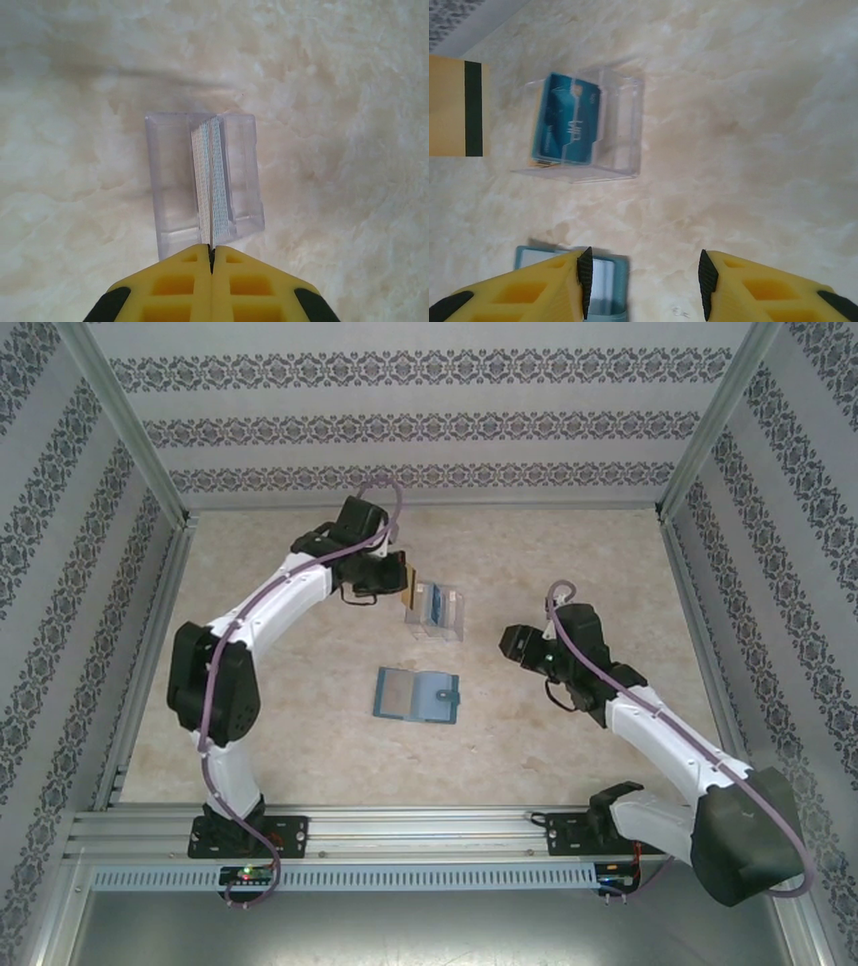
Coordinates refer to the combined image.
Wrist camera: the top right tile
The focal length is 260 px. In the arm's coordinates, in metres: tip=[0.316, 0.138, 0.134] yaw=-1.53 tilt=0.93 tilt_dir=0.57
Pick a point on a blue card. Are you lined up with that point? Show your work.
Blue card: at (566, 120)
Where the gripper would land, going straight down: (740, 255)
Error right in the image ≈ -0.138 m
Error up in the image ≈ 0.125 m
Image right, in the arm's axes = (cos(yaw), sin(yaw)) = (cos(-1.53), sin(-1.53)) = (0.041, -0.999)
Image up, in the arm's axes = (-sin(yaw), cos(yaw)) = (0.999, 0.041)
Move = error right × image right + error up × image up = -0.138 × (0.041, -0.999) + 0.125 × (0.999, 0.041) = (0.119, 0.143) m
New position = tip + move = (0.316, 0.138) + (0.119, 0.143) = (0.435, 0.281) m
Distance to move = √(0.119² + 0.143²) = 0.186 m
Lined up (within 0.02 m)? 0.186 ≥ 0.02, so no
